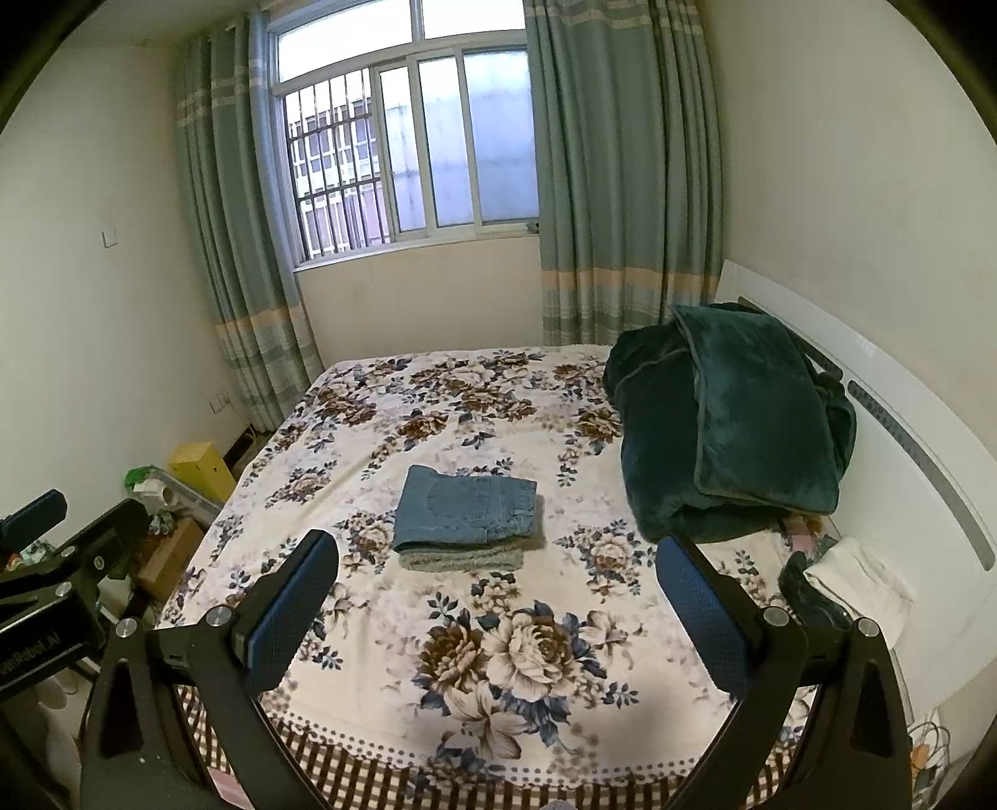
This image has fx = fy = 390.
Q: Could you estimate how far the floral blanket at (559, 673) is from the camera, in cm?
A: ~60.1 cm
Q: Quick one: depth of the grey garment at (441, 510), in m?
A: ~0.843 m
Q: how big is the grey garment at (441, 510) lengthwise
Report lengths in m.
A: ~0.313 m
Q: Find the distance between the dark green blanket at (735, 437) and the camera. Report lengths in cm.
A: ~69.5 cm
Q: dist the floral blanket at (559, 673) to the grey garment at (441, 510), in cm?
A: ~43.7 cm
